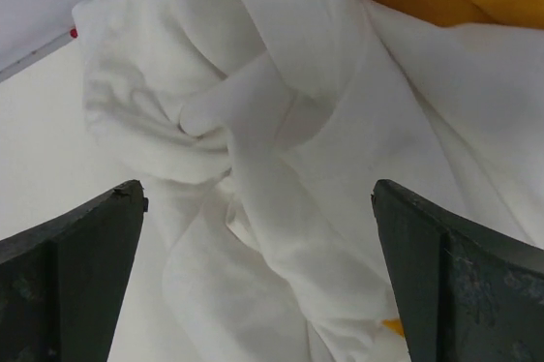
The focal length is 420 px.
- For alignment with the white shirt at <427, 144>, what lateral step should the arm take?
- 0.069 metres to the right, approximately.
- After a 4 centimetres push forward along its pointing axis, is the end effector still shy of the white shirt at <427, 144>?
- no
